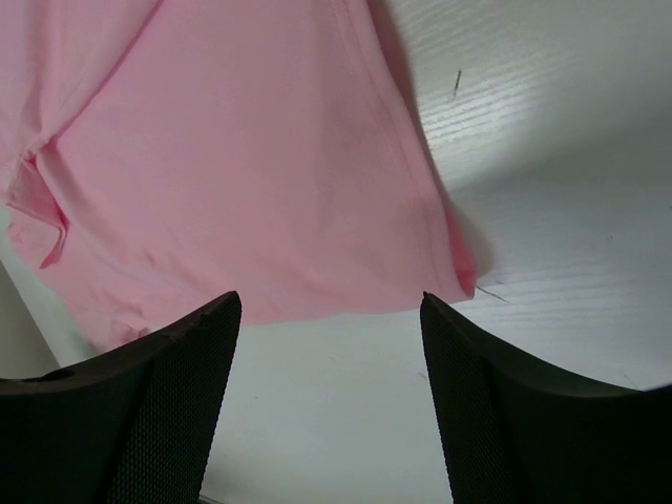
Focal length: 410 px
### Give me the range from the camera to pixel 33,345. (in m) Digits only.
0.69

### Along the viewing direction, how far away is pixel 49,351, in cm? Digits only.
70

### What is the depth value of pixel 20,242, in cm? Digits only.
51

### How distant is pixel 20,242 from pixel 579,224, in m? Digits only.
0.60

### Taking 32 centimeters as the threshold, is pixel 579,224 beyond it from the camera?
No

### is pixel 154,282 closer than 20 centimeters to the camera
No

